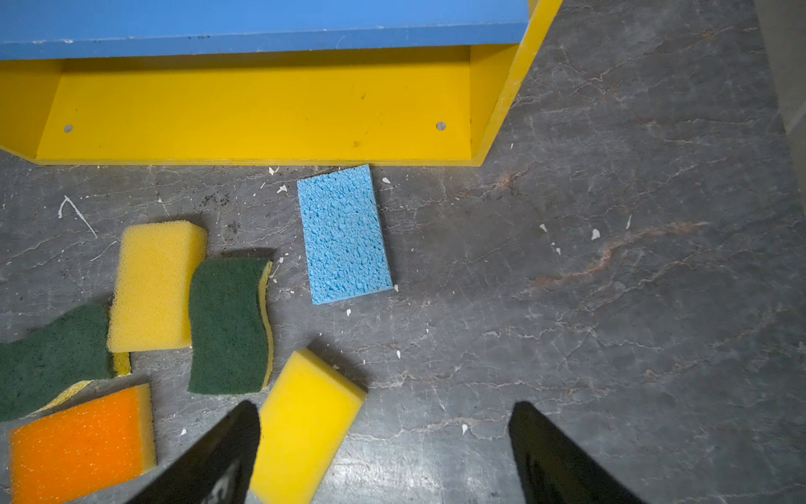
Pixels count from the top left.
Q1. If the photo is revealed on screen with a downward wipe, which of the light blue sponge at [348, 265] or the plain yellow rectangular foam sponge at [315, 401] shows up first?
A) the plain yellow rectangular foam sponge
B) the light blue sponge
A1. B)

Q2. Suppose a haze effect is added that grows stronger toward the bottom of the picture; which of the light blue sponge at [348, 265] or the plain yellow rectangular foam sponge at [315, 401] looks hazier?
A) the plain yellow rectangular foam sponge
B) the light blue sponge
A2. A)

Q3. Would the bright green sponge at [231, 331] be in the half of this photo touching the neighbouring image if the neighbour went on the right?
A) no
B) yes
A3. A)

